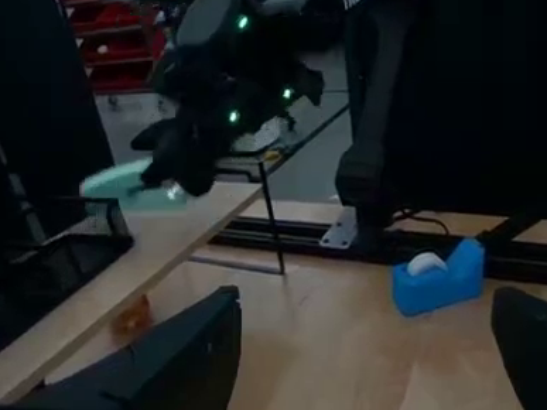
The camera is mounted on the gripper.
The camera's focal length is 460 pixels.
1. If I'm looking through this camera, how far away is point (34, 344) (cm)? Just the number.
40.1
2. Next: point (303, 69) or point (536, 266), which is closer to the camera?
point (303, 69)
3. Is point (96, 379) nearer the camera than point (53, 112), or is it the reverse?
point (96, 379)
4. Tell me the distance between point (536, 266) and point (96, 379). Use cm. Just the number.
64.1
5. Can you measure point (34, 344) to point (303, 69) (cm)? Just the number.
34.7
6. Depth reading at point (249, 222) (cm)? Just the number.
84.8
7. Give an estimate of the distance between point (53, 112) and point (252, 228). Use cm. Just the number.
147.8
8. depth from camera for point (252, 228)
Use cm. Just the number.
82.9
